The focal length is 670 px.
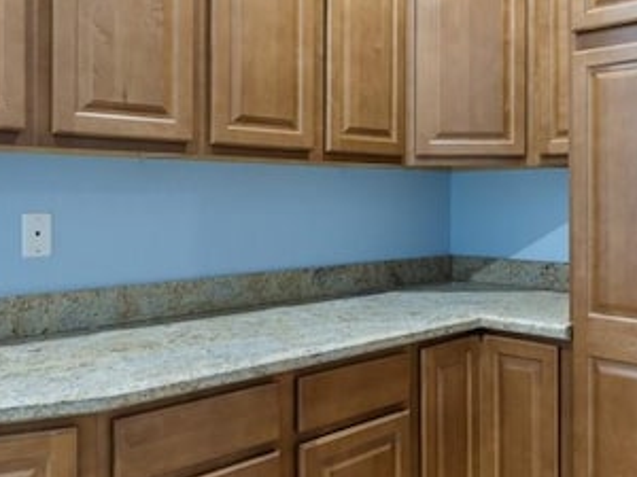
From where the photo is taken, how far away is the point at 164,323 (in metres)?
2.05

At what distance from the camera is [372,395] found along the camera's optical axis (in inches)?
71.8

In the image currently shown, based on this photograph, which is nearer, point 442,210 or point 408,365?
point 408,365

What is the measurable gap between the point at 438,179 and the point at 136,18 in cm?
158

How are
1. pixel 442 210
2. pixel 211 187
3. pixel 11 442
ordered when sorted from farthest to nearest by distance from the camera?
pixel 442 210
pixel 211 187
pixel 11 442

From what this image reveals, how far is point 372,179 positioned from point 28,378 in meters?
1.56

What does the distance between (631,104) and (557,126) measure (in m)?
0.56

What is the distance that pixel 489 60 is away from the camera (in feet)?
7.70

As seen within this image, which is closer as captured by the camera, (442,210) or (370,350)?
(370,350)

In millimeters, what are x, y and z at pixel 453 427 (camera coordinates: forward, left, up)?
(2036, -419, -579)

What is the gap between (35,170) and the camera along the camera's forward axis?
1.89 m

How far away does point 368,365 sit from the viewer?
1.81 meters

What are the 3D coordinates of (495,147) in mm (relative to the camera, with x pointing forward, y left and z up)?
(2352, -642, 328)

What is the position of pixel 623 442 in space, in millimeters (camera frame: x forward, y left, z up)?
(1770, -839, -561)

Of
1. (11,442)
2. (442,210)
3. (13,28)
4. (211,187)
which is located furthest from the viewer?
(442,210)

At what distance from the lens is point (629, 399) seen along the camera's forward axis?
175cm

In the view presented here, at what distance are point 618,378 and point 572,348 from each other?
16cm

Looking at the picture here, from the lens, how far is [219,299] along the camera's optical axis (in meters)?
2.25

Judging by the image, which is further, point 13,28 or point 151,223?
point 151,223

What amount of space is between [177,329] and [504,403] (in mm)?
1005

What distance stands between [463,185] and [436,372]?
3.85 ft

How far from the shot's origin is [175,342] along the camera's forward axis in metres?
1.78

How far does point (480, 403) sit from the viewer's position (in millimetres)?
2088
